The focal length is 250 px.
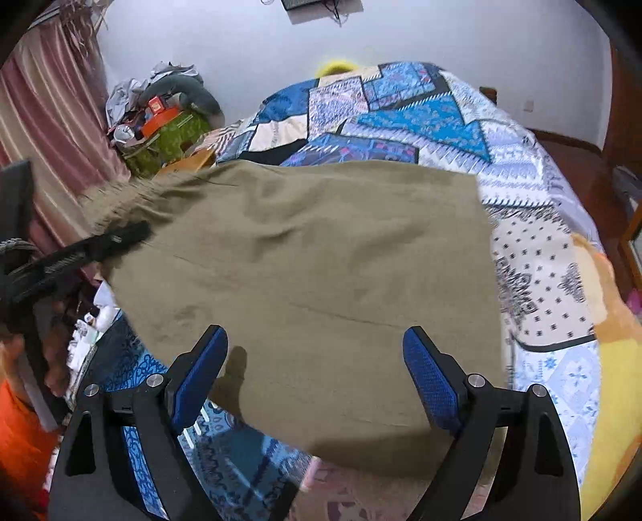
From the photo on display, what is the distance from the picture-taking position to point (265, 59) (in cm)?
110.8

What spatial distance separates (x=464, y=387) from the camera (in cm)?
6.3

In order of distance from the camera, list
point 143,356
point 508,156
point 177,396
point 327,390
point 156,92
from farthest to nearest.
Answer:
1. point 156,92
2. point 508,156
3. point 143,356
4. point 327,390
5. point 177,396

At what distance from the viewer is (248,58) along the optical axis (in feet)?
3.610

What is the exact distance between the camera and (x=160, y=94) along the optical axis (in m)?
1.097

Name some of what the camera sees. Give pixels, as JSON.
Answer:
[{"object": "blue-and-white patchwork quilt", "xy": [534, 255]}, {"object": "gathered elastic waistband", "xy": [119, 203]}]

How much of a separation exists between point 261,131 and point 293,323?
652 millimetres

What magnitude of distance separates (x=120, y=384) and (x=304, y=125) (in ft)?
2.225

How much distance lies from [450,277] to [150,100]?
5.873 feet

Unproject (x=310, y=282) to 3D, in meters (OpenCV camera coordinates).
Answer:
(-0.002, 0.010, 0.155)

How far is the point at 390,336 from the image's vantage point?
128 mm

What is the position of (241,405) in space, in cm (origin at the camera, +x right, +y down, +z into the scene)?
(-3.6, 6.9, 10.6)

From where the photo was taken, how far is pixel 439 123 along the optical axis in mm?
357

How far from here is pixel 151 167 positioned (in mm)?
1374

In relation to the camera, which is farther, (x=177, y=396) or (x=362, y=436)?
(x=362, y=436)

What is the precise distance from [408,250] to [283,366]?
0.373 feet

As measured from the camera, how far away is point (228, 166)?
233mm
